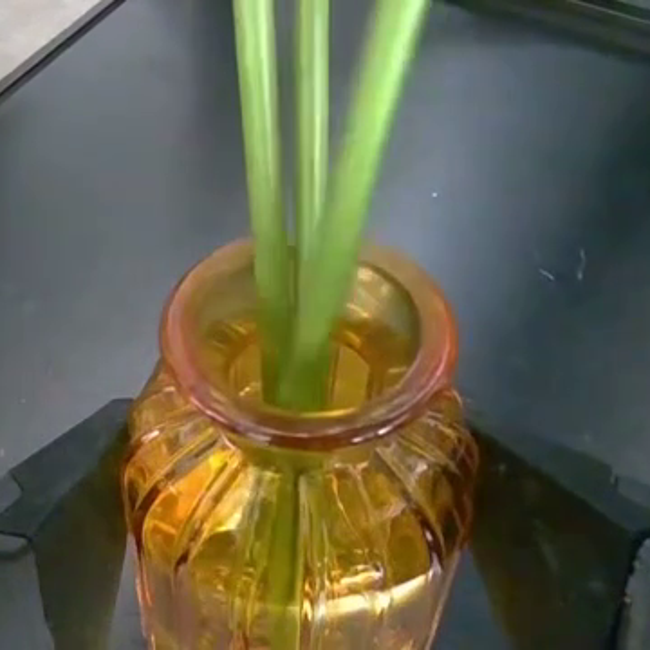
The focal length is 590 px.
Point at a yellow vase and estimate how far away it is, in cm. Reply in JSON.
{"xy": [300, 508], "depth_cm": 7.7}
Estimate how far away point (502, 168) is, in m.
0.287
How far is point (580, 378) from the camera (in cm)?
22.2
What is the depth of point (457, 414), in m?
0.091
